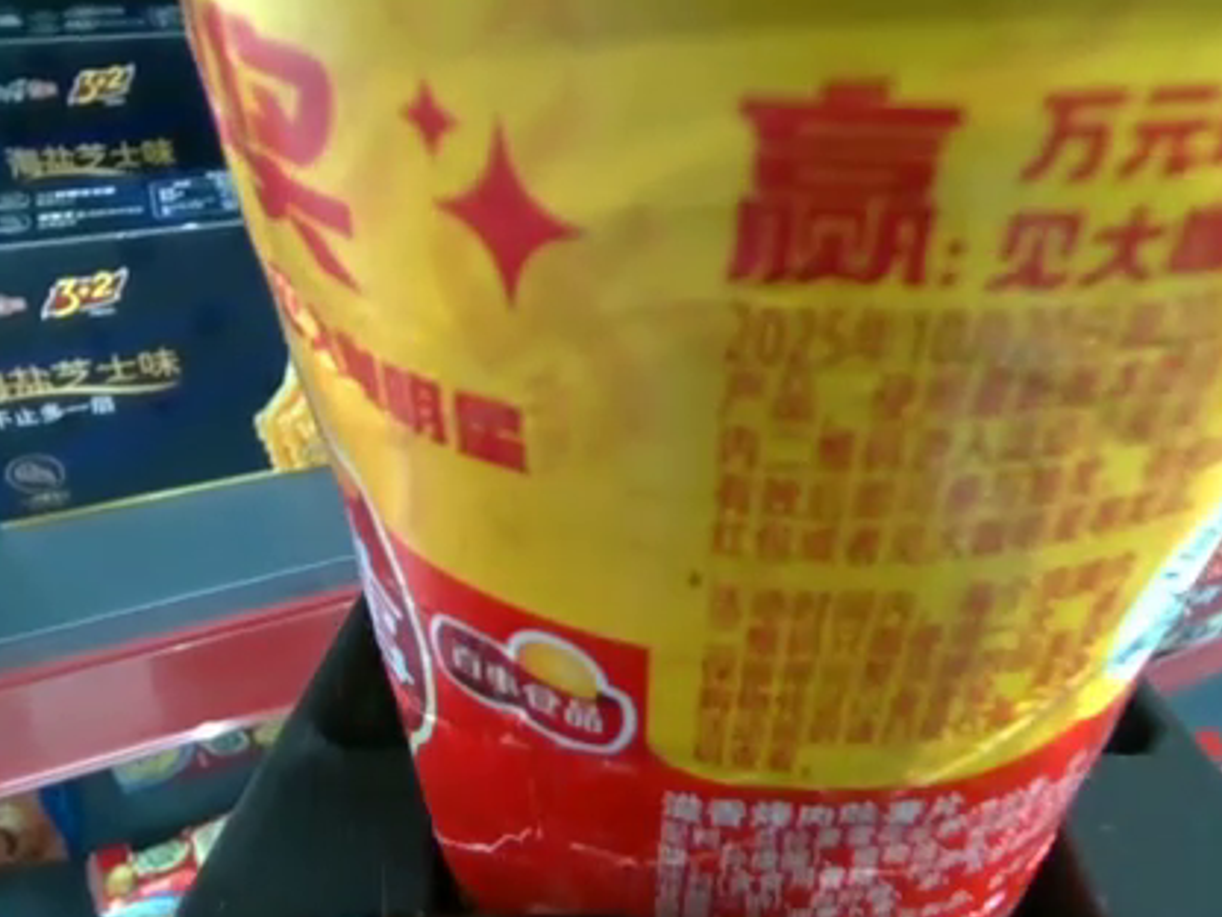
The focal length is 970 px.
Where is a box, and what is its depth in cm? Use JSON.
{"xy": [74, 292], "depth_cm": 27.2}
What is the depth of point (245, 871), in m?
0.075
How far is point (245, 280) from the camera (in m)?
0.290
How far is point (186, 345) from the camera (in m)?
0.296
